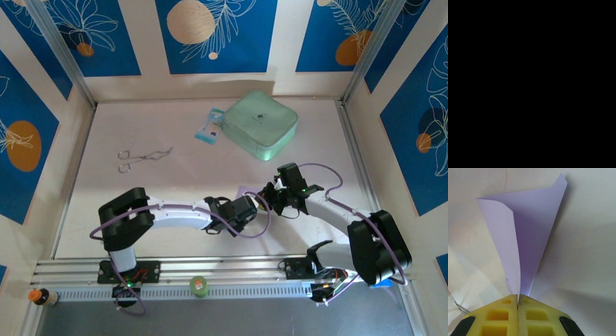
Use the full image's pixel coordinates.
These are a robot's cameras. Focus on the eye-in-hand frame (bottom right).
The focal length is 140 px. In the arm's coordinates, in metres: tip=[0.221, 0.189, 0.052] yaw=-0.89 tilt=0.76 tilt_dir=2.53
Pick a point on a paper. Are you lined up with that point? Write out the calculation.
Paper: at (535, 238)
Going straight down, the gripper lands at: (549, 269)
Gap right in the picture ≈ -0.009 m
Gap up in the picture ≈ 0.035 m
Picture right, in the arm's axes = (cos(yaw), sin(yaw)) = (cos(-0.89), sin(-0.89)) = (0.629, -0.777)
Picture up, in the arm's axes = (-sin(yaw), cos(yaw)) = (0.777, 0.629)
Move = gap right * picture right + gap up * picture up = -0.009 * (0.629, -0.777) + 0.035 * (0.777, 0.629) = (0.022, 0.029) m
Goal = tip + move = (0.221, 0.189) + (0.022, 0.029) = (0.243, 0.218) m
Length of the move = sqrt(0.022^2 + 0.029^2) = 0.036 m
Lined up (within 0.02 m)? 0.036 >= 0.02, so no
